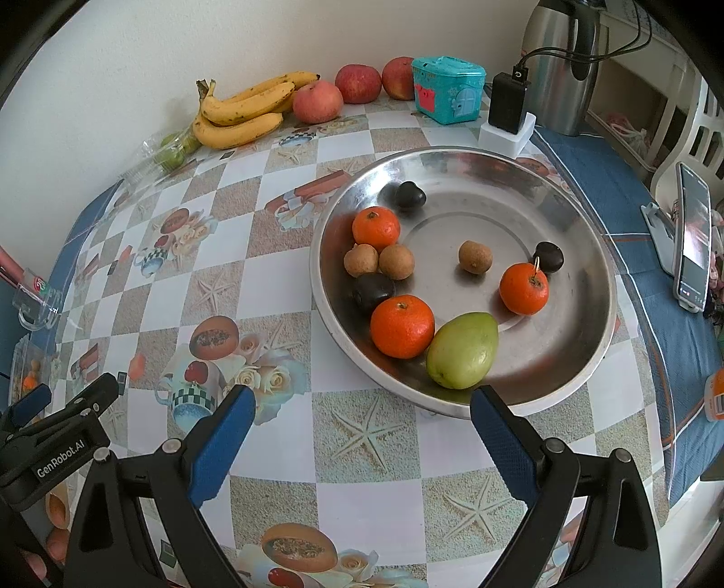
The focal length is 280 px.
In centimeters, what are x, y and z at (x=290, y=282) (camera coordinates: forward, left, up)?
(22.2, 5.7, 2.4)

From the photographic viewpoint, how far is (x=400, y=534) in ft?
0.432

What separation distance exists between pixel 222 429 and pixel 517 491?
0.098 meters

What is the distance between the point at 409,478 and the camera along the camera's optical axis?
0.148 m

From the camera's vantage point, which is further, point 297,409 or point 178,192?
point 178,192

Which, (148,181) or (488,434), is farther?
(148,181)

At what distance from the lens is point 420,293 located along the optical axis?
201 millimetres

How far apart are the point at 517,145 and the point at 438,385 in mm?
280

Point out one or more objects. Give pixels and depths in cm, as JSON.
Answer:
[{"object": "green pear-shaped fruit", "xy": [462, 350], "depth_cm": 14.4}, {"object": "tablecloth", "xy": [280, 298], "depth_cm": 21.6}, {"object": "big silver plate", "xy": [588, 253], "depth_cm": 16.9}]

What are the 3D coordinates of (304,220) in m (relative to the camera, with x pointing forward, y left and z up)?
(0.248, 0.052, 0.085)

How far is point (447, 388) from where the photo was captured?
0.150 meters

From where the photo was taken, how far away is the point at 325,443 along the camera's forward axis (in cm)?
16.5

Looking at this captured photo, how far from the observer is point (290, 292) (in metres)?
0.218

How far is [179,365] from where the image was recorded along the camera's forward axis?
20.3 centimetres

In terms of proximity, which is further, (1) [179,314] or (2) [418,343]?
(1) [179,314]

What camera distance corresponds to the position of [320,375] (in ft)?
0.608

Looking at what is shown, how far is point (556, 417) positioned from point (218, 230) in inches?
13.89

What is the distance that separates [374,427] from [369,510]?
57 millimetres
